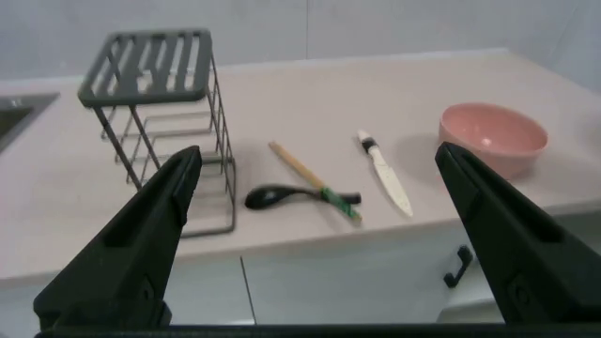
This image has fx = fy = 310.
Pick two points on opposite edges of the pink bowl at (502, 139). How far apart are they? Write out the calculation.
Physical size ≈ 14.7 cm
Edges: (447, 108), (535, 158)
Apparent size = √((535 − 447)² + (158 − 108)²) = 101 px
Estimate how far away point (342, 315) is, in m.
0.590
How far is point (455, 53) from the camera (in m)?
0.906
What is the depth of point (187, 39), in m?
0.329
